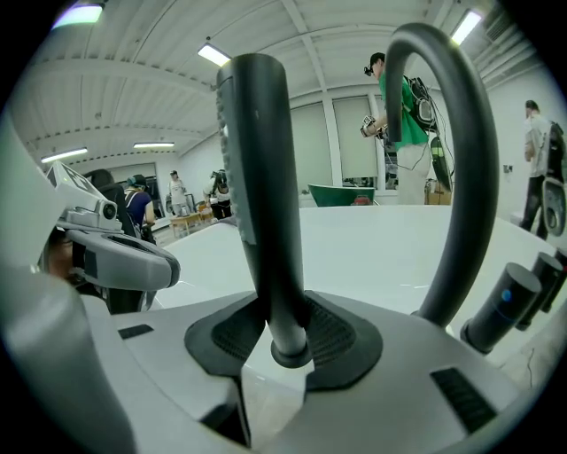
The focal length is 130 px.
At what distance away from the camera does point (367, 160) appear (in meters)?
2.479

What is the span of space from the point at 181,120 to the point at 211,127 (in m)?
0.983

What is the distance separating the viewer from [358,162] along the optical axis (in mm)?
2570

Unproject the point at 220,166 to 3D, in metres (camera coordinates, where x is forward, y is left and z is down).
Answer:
(3.779, 2.060, -1.860)

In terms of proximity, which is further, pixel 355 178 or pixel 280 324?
pixel 355 178

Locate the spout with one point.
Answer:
[469, 177]

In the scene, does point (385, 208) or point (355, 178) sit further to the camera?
point (355, 178)

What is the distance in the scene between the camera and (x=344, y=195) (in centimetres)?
217.2

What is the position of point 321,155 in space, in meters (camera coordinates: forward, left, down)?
(2.801, -0.817, -1.589)

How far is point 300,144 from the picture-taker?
2867 mm

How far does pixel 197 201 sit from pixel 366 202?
552.4cm

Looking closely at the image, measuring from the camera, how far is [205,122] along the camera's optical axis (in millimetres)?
2871

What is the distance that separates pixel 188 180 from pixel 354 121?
5846 mm

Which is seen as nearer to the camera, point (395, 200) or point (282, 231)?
point (282, 231)

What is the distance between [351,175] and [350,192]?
0.916 meters

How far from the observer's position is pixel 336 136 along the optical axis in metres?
2.460

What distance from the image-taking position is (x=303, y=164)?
9.881ft

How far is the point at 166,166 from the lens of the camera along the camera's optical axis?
3.855 metres
